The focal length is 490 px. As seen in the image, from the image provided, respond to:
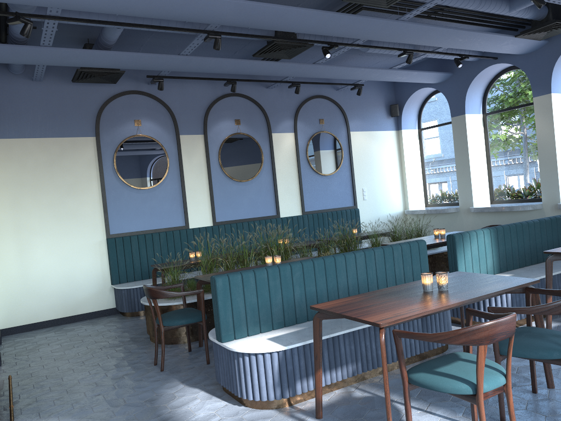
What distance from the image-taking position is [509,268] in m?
5.30

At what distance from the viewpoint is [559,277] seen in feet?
16.6

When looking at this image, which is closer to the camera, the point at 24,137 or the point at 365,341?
the point at 365,341

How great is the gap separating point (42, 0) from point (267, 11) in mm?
2104

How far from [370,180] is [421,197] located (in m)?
1.34

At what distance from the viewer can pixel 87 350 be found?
5489mm

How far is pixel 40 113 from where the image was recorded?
6.90 m

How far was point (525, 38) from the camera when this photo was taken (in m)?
7.00

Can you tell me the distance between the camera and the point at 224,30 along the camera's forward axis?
6011mm

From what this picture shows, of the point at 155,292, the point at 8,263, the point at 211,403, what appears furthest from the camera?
the point at 8,263

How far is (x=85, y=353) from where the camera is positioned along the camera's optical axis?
5.36 meters

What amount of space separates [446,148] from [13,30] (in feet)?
25.5

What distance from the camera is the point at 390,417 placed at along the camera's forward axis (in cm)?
261

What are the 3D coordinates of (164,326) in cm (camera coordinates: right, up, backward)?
(-108, -108, -452)

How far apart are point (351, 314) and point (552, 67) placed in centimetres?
646

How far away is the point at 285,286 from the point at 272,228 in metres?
4.74

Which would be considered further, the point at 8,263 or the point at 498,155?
the point at 498,155

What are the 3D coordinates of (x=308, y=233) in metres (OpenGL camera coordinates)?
(0.51, -0.43, -9.00)

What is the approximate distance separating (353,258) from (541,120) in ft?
16.8

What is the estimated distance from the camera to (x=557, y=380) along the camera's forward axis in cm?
345

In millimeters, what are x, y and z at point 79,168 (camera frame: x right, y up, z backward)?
(-2959, 624, -7140)

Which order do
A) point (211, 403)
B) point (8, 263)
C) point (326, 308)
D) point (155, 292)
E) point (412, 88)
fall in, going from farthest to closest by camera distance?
point (412, 88), point (8, 263), point (155, 292), point (211, 403), point (326, 308)

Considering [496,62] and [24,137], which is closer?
[24,137]
